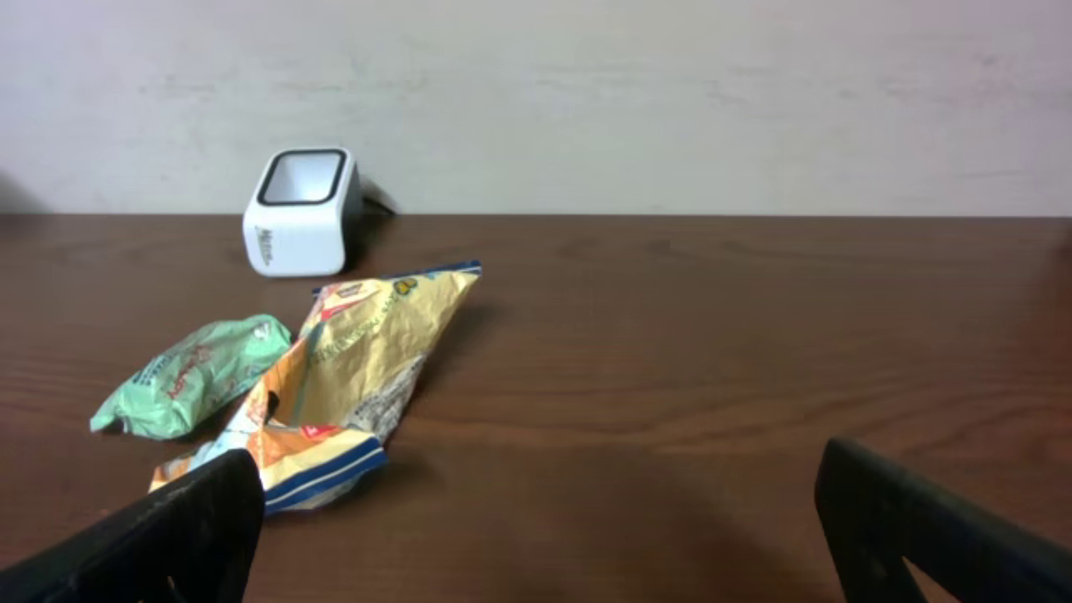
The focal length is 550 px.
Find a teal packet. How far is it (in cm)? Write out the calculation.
Location: (210, 367)
Opposite edges: (168, 350), (213, 412)
Span in the image = sqrt((213 - 168)**2 + (412 - 350)**2) = 77 px
Actual span ~ 4.7 cm
Distance from the camera = focal length * actual span / span in the image = 550 * 4.7 / 77 = 33.6 cm
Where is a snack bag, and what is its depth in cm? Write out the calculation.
Location: (340, 376)
Opposite edges: (288, 350), (384, 439)
Span in the image = sqrt((384 - 288)**2 + (439 - 350)**2) = 131 px
Actual span ~ 7.7 cm
Distance from the camera = focal length * actual span / span in the image = 550 * 7.7 / 131 = 32.3 cm
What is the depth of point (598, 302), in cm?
44.9
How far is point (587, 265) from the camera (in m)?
0.503
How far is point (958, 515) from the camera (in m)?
0.069
